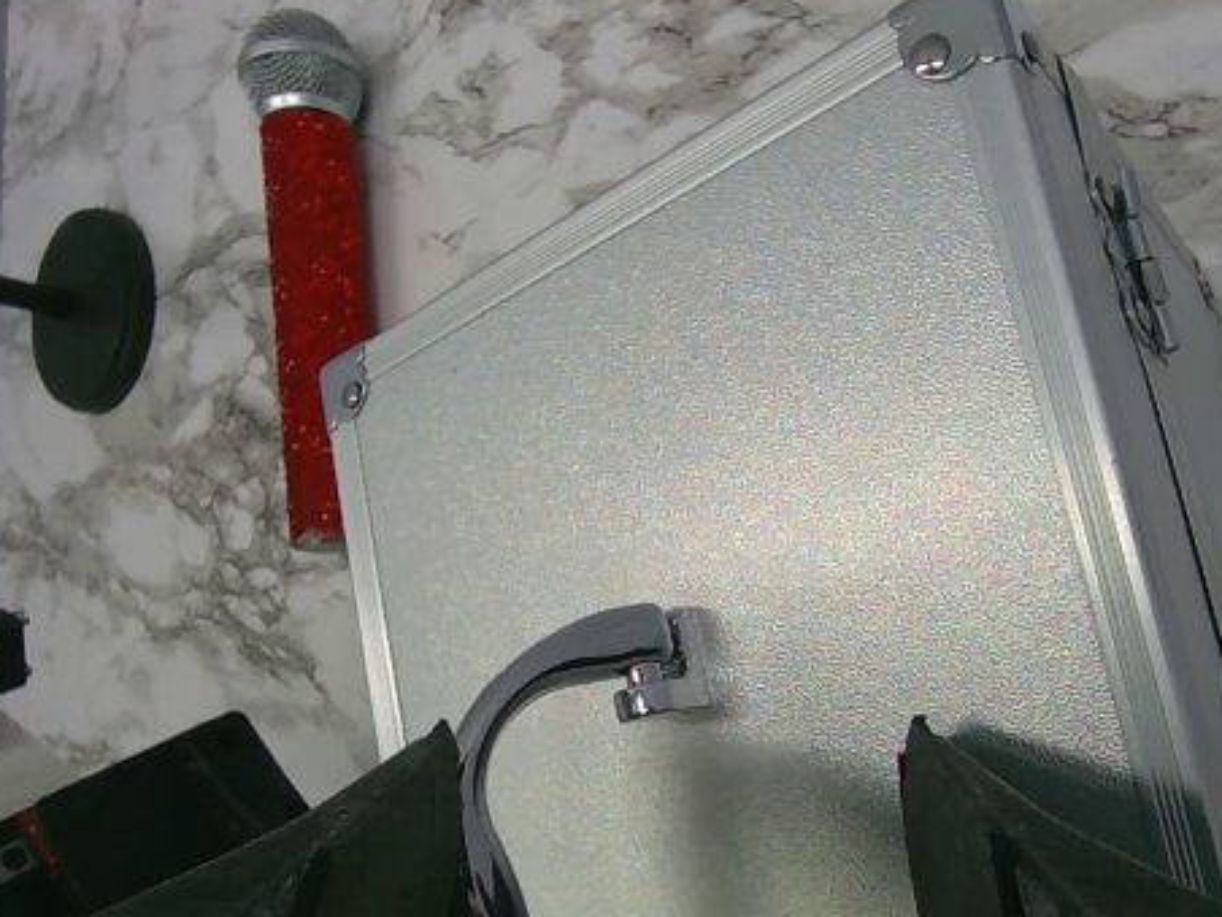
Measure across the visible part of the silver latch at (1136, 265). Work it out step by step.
True size ~ 3.0 cm
Edges: (1113, 182), (1161, 355)
Apparent size = sqrt((1161 - 1113)**2 + (355 - 182)**2) = 180 px
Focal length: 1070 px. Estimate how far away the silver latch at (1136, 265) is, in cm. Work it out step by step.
Distance = focal length * true size / apparent size = 1070 * 3.0 / 180 = 17.8 cm
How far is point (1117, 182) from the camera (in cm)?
18.4
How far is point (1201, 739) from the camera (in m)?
0.14
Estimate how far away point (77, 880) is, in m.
0.27
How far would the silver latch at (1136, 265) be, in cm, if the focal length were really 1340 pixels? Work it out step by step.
Distance = focal length * true size / apparent size = 1340 * 3.0 / 180 = 22.3 cm
